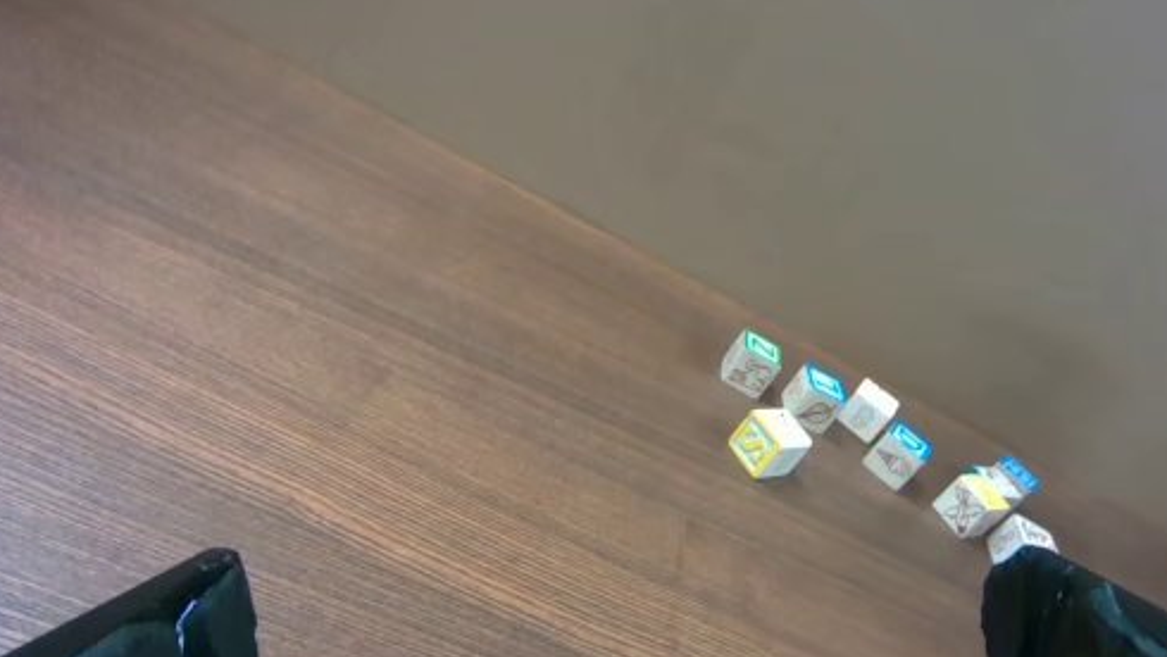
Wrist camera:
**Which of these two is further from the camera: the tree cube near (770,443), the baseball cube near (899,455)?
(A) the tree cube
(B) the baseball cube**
B

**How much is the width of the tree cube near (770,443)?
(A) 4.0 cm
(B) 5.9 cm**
A

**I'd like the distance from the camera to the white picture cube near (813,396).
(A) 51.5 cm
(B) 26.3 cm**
A

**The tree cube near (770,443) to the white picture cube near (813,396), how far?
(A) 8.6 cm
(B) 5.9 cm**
A

